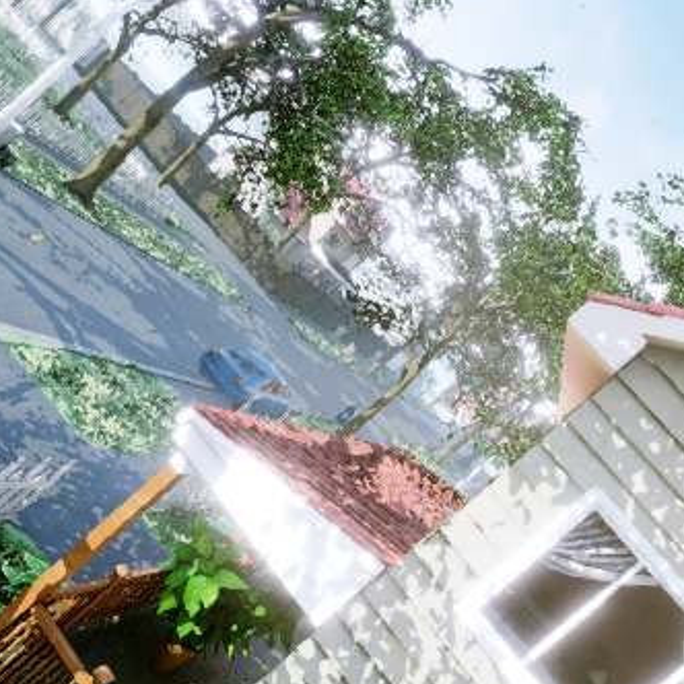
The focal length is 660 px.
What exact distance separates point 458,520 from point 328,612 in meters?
1.23

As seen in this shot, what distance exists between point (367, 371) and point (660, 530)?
5070cm

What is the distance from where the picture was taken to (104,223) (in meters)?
23.5

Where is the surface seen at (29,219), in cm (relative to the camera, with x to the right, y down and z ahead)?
(-749, -287, 1833)

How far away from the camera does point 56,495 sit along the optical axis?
32.4ft

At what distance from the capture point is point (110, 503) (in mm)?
10734

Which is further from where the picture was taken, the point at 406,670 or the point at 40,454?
the point at 40,454

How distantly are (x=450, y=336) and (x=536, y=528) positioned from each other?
2045 cm

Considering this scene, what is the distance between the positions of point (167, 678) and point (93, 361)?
27.3ft

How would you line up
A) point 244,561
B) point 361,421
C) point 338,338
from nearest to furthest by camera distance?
point 244,561
point 361,421
point 338,338

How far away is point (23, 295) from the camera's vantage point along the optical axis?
14.6 m

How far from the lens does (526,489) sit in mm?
4623

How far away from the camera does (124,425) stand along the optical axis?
523 inches

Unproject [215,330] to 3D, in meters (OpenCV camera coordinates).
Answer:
(-4.29, -0.24, 24.77)

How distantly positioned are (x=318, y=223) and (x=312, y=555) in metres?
47.9

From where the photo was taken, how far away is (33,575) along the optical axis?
750cm

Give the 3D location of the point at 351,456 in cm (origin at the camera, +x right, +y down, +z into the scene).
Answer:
(16, 147, 825)

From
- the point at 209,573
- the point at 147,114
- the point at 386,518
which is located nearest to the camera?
the point at 386,518

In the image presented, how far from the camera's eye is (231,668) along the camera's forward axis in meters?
8.80

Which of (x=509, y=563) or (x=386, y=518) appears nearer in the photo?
(x=509, y=563)

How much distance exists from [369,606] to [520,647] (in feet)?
5.90

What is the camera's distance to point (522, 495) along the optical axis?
4620mm

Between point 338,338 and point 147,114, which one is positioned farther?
point 338,338
